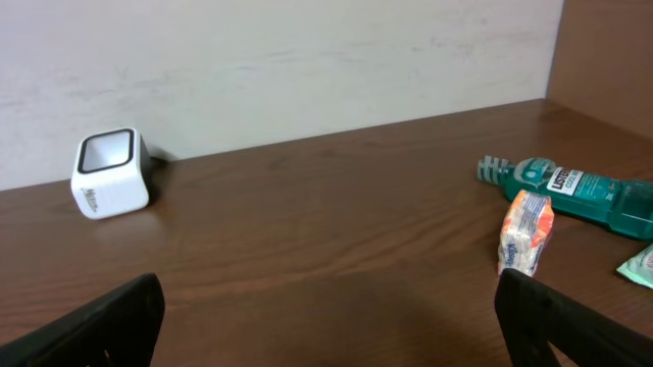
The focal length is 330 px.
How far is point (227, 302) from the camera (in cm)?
31.2
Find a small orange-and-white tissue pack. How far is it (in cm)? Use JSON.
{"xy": [525, 233], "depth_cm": 27.5}
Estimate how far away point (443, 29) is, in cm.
56.8
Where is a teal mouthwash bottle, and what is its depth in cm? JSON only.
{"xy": [582, 194], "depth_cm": 33.9}
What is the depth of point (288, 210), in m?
0.429
